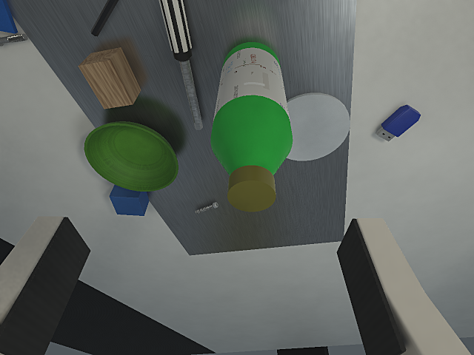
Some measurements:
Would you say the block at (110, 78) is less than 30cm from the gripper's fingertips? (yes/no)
yes
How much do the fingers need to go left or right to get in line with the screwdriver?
Should be 4.4cm left.
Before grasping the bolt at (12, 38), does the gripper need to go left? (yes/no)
yes
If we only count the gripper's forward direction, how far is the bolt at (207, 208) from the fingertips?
Roughly 23.0cm.
